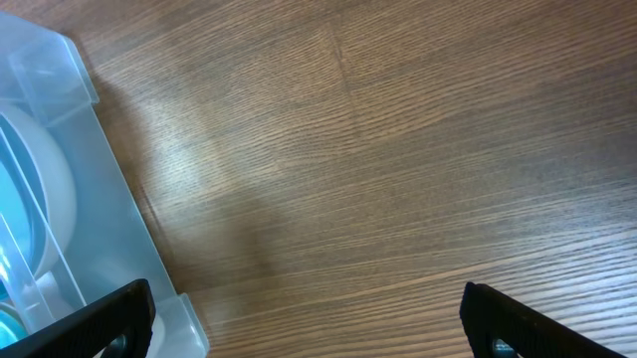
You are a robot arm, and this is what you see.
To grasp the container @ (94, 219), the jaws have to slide left.
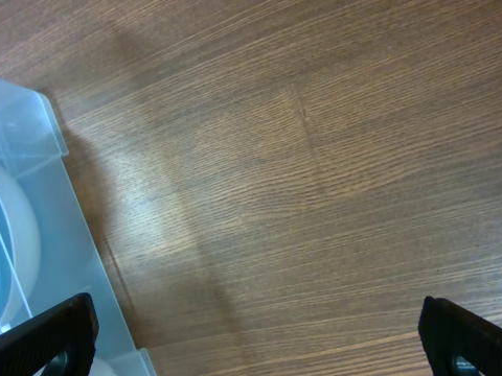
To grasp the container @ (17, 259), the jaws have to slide left.
